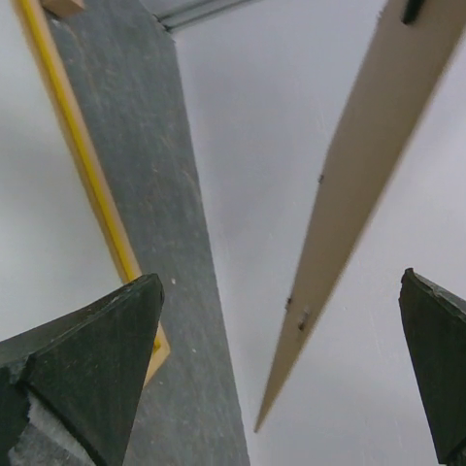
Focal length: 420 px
### Looking down the gripper's axis, how far ahead of the tips is the brown backing board near (410, 52)?
3.7 inches

### Can you confirm the jaws are lined up with the brown backing board near (410, 52) to within 1 inch? Return a boolean.
false

